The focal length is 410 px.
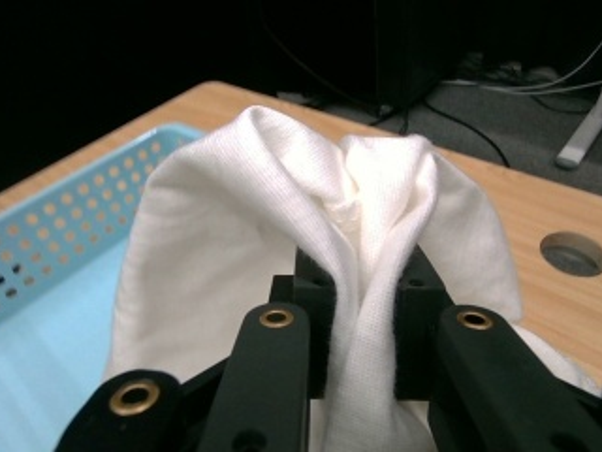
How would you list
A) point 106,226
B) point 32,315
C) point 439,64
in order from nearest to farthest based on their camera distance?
point 32,315, point 106,226, point 439,64

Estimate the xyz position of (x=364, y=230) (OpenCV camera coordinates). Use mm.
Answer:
(14, 1, 91)

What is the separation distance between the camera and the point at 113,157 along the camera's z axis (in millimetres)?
363

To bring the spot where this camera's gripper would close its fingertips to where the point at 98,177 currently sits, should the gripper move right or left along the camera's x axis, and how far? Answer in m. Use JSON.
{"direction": "left", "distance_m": 0.187}

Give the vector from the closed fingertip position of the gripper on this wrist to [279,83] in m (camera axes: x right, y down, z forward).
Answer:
(-0.097, -0.571, 1.515)

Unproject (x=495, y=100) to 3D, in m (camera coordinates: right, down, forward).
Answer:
(0.823, -0.529, 1.696)

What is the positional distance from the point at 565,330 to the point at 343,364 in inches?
10.79

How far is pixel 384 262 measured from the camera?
0.270ft

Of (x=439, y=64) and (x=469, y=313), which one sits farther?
(x=439, y=64)

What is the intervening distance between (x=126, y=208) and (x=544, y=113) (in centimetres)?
170.5

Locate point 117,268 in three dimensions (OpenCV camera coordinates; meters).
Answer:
(-0.165, 0.038, 0.372)

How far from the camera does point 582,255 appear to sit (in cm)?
34.2

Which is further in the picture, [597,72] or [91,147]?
[597,72]

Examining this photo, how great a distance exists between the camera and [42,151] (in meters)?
1.035

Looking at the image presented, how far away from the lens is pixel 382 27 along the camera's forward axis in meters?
1.366

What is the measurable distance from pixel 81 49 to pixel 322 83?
846 millimetres

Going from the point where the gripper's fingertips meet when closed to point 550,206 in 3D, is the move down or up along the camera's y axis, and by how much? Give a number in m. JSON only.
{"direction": "up", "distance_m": 0.025}

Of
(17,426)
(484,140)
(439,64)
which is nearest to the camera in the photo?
(17,426)

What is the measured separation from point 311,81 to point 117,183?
4.399 feet

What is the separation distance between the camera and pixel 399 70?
145.8 centimetres

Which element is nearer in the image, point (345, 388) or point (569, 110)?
point (345, 388)

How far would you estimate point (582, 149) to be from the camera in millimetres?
1347

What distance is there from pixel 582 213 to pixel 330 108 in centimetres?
140.2

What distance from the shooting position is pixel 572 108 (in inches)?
62.79

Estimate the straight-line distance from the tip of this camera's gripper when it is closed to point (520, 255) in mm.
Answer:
278

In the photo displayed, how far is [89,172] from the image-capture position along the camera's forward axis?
1.149 ft
